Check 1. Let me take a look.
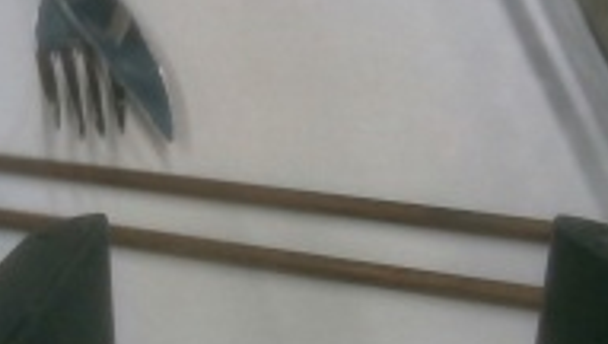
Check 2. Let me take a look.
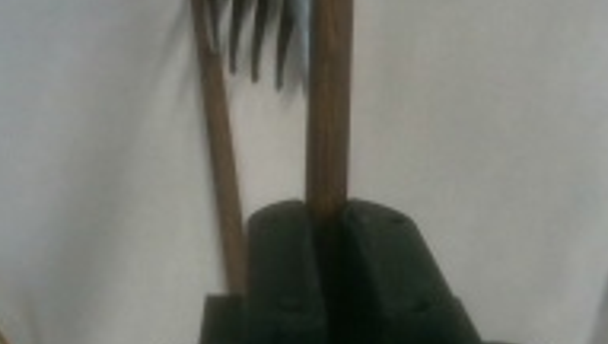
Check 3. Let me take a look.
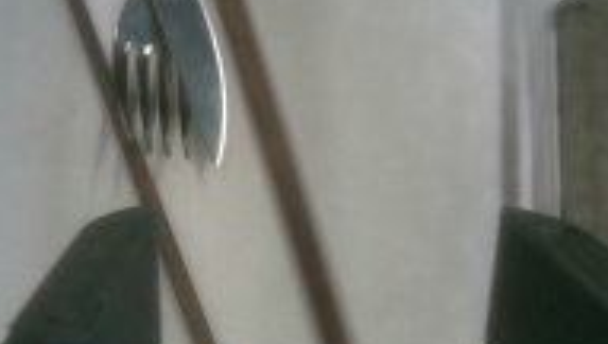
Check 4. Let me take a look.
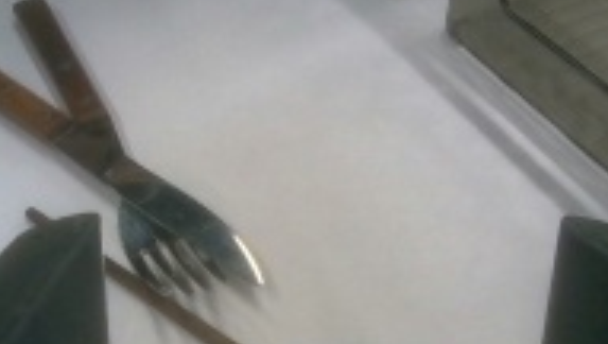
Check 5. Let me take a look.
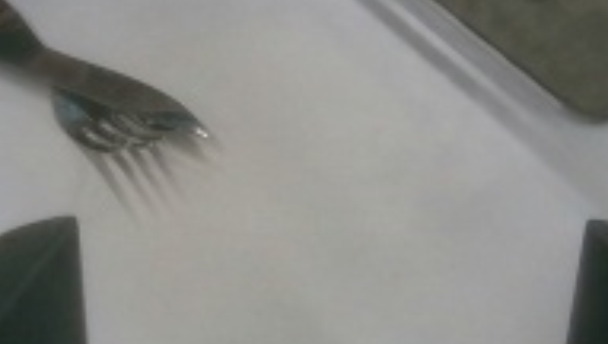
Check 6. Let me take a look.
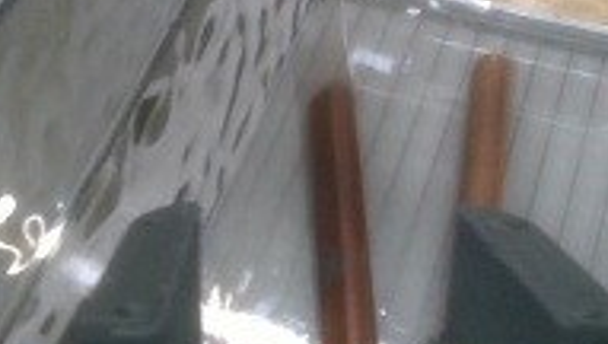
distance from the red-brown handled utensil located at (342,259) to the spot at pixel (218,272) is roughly 3.8 centimeters
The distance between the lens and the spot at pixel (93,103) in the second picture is 15.5 centimeters.
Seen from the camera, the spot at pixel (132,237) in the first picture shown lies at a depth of 18.8 centimeters.
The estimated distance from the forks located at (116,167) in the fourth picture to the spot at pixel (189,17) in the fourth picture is 10.2 centimeters.
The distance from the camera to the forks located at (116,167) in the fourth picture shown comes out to 25.4 centimeters.
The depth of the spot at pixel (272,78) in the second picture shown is 16.9 centimeters.
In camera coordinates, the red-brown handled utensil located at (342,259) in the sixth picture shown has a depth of 19.9 centimeters.
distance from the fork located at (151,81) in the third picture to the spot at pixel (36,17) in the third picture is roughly 3.8 centimeters
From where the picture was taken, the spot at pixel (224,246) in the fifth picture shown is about 21.3 centimeters away.
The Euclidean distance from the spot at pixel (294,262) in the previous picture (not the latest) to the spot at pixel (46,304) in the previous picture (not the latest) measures 13.2 centimeters.
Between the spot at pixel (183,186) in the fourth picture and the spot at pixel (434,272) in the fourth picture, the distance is 9.6 centimeters.
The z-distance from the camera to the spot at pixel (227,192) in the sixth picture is 21.8 centimeters.
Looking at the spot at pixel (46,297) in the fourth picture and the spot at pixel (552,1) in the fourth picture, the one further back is the spot at pixel (552,1) in the fourth picture.
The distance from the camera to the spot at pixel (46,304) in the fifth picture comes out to 8.2 centimeters.
